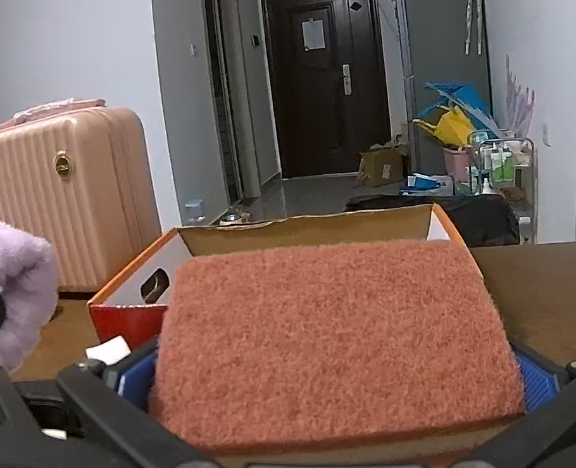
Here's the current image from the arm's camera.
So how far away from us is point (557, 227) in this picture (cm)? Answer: Approx. 152.7 cm.
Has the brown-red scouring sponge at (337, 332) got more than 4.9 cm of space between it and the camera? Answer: Yes.
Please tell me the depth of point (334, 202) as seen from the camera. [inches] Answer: Approx. 151.9 in.
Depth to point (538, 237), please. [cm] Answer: Approx. 181.3 cm.
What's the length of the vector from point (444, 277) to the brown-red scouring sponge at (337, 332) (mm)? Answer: Approx. 36 mm.
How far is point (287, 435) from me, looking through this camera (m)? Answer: Approx. 0.094 m.
